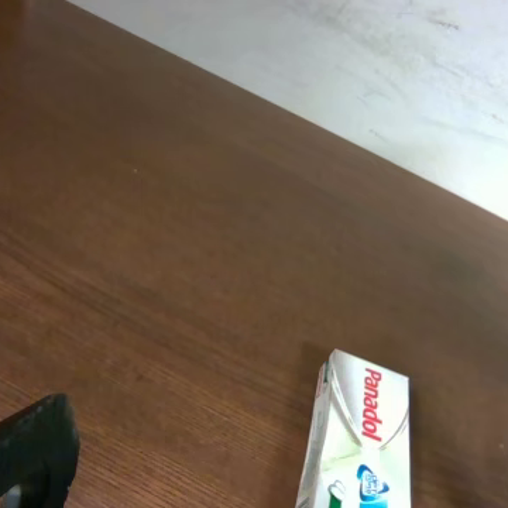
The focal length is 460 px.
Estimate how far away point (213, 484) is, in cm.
22.3
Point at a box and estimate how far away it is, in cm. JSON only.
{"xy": [354, 477], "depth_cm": 22.2}
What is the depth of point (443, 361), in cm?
35.0
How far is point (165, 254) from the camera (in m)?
0.330
